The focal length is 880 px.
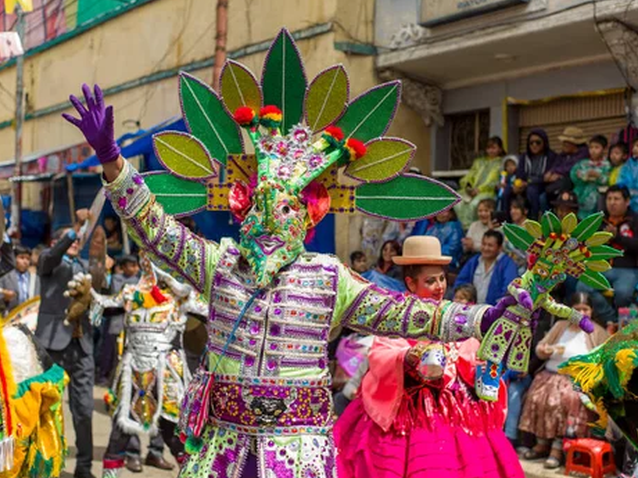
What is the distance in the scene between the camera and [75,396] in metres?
7.07

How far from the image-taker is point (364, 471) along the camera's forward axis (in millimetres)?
4507

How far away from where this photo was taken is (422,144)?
39.6 feet

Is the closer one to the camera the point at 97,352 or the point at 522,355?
the point at 522,355

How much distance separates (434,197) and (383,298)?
1.81 ft

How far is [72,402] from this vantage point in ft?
23.3

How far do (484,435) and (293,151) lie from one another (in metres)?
1.97

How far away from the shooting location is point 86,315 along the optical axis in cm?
734

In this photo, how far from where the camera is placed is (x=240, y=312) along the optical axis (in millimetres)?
3342

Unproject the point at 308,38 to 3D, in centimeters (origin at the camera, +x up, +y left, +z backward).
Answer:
(267, 14, -1178)

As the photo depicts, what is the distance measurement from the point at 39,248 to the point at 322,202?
34.5 feet

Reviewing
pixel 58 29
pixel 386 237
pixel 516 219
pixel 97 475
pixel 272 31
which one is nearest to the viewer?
pixel 97 475

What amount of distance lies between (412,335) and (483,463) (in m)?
1.38

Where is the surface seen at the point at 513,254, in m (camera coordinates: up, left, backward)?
(-0.14, -1.85, -8.36)

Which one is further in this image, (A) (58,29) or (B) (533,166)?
(A) (58,29)

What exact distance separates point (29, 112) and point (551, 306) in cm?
1845

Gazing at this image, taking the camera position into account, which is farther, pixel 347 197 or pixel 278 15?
pixel 278 15

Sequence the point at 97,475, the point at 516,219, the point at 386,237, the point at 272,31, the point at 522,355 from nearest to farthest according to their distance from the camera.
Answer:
1. the point at 522,355
2. the point at 97,475
3. the point at 516,219
4. the point at 386,237
5. the point at 272,31

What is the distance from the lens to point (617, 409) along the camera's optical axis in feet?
13.5

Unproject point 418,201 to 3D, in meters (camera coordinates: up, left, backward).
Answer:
(0.16, -0.42, -3.76)

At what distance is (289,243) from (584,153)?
6.32m

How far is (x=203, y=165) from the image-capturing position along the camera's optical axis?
3.78 metres

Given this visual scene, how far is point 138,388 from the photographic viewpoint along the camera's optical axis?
6.38 metres
